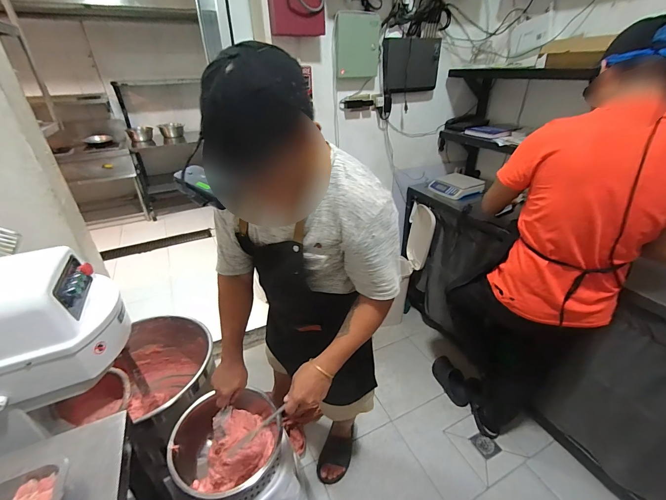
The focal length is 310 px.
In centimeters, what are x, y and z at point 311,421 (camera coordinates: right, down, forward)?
(-10.3, 80.6, 144.5)

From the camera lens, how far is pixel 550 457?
4.297ft

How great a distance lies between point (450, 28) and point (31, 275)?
196.6 centimetres

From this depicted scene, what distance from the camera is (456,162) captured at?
2006 millimetres

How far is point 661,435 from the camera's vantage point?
1081 mm

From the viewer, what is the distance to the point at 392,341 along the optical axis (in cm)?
186.9

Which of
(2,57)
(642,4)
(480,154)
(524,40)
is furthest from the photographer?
(480,154)

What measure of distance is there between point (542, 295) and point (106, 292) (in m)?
1.40

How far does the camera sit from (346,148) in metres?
1.56

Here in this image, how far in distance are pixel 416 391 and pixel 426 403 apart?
77 millimetres

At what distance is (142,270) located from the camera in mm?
2398

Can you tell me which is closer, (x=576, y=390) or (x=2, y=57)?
(x=2, y=57)

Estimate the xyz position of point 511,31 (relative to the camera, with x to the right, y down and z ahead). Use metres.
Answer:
(0.937, -1.144, 1.614)

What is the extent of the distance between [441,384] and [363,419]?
47.1 cm

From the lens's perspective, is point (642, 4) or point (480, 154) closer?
point (642, 4)

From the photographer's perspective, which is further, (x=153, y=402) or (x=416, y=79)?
(x=416, y=79)

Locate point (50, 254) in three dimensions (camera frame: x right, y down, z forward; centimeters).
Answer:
(-76.5, 1.1, 83.3)

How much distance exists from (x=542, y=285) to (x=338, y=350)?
0.68 m

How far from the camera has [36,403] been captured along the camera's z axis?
0.79 meters

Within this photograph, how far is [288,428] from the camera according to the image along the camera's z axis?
141.2 centimetres

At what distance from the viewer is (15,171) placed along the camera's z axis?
1076 millimetres

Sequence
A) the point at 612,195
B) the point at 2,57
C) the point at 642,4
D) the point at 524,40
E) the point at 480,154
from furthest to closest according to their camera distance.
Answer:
the point at 480,154 → the point at 524,40 → the point at 642,4 → the point at 2,57 → the point at 612,195

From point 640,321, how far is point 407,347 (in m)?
1.05
